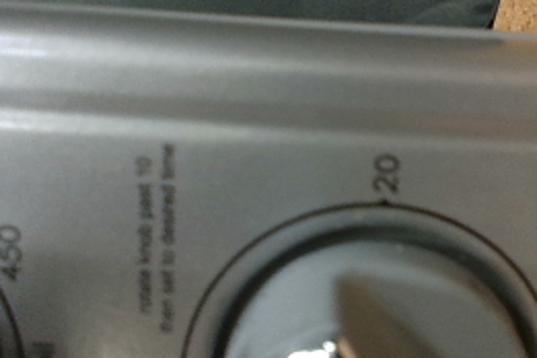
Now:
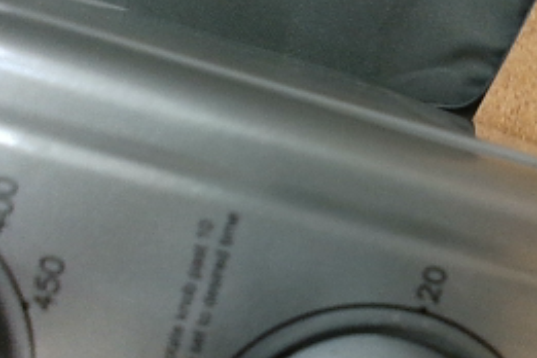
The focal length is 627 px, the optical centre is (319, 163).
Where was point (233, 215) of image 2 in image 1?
[168, 146]
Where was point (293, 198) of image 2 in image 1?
[223, 116]
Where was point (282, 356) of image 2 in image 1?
[258, 281]
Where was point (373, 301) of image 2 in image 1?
[331, 204]
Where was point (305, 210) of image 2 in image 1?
[238, 126]
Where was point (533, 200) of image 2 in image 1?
[474, 64]
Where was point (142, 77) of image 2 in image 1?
[47, 28]
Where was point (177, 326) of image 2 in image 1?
[144, 270]
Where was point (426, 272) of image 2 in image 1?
[377, 162]
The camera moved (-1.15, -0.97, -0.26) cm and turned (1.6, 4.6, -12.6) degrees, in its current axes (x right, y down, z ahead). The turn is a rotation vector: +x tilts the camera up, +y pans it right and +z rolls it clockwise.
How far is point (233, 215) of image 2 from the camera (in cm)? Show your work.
Same point in image 1: (168, 146)
Lens distortion: small
Corrected for the turn = (168, 146) rotated by (-1.6, -4.6, 12.6) degrees = (120, 124)
Parallax in x = 120 - 233 = -113 px
Pixels from centre = 120 - 319 = -199 px
Depth = (focal length · move right - pixels from centre · move ahead) / parallax = (627 · (-1.15) - (-199) · (-0.26)) / (-113) = (-721.05 - 51.74) / (-113) = -772.79 / (-113) = 6.8 cm
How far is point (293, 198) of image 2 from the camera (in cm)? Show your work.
Same point in image 1: (223, 116)
Lens distortion: small
Corrected for the turn = (223, 116) rotated by (-1.6, -4.6, 12.6) degrees = (182, 107)
Parallax in x = 182 - 293 = -111 px
Pixels from centre = 182 - 319 = -137 px
Depth = (focal length · move right - pixels from centre · move ahead) / parallax = (627 · (-1.15) - (-137) · (-0.26)) / (-111) = (-721.05 - 35.62) / (-111) = -756.67 / (-111) = 6.8 cm
